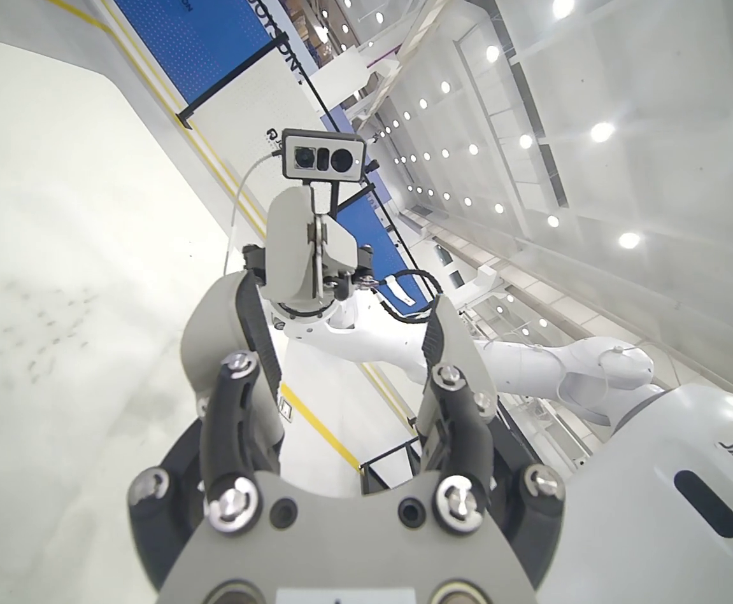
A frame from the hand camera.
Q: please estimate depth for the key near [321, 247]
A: Approximately 0.14 m
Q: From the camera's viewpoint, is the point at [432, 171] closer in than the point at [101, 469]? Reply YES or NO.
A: NO
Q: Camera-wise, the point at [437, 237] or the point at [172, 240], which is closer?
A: The point at [172, 240]
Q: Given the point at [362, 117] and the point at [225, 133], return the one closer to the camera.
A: The point at [225, 133]
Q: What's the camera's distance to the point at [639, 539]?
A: Approximately 0.29 m
